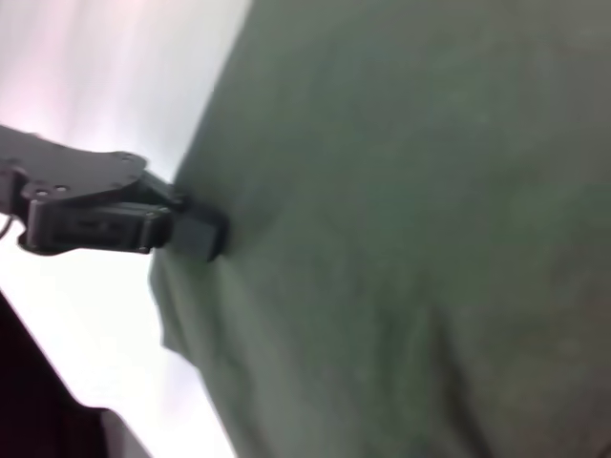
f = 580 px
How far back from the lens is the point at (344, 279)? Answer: approximately 9.5 in
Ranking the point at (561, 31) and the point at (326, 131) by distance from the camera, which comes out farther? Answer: the point at (326, 131)
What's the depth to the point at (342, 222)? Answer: approximately 9.8 in
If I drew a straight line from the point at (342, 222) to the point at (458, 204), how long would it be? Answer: approximately 2.1 in
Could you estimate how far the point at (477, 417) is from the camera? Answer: approximately 8.1 in
